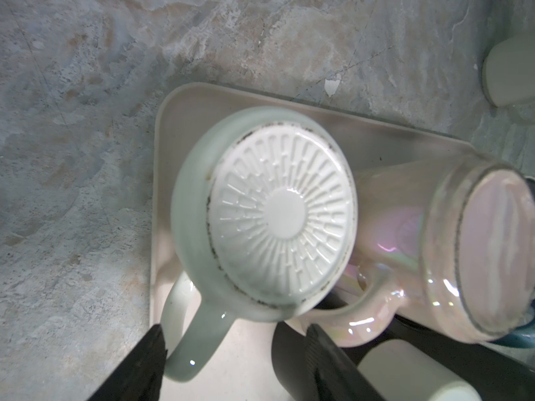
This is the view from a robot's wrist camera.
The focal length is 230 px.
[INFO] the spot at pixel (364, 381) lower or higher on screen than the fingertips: Lower.
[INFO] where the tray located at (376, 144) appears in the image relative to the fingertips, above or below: Above.
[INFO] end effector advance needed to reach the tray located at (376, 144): 18 cm.
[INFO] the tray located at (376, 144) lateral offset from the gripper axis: Right: 15 cm.
